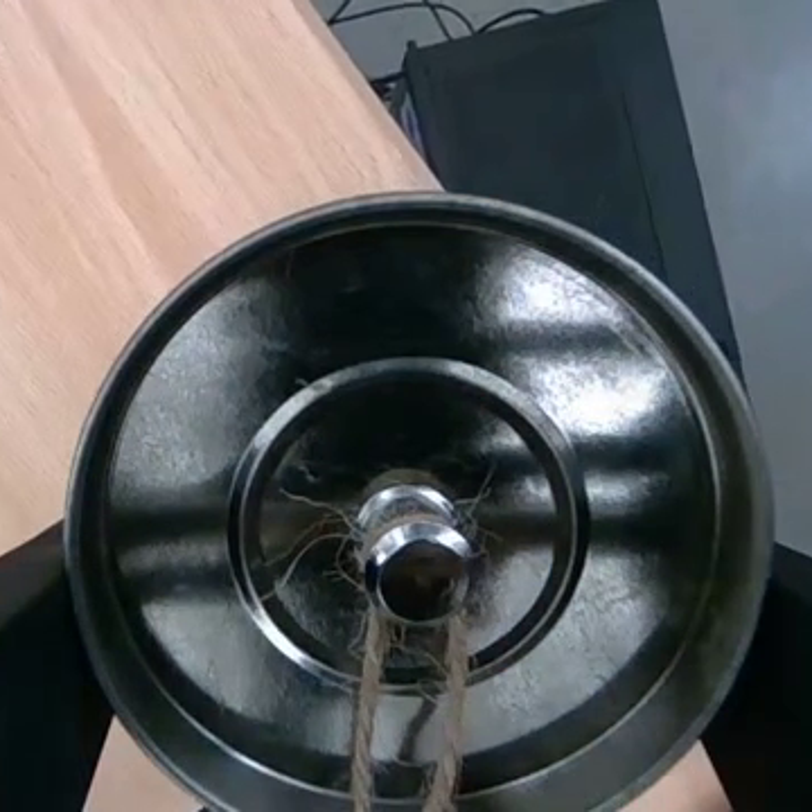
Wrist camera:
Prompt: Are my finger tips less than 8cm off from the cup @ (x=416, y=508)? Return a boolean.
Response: True

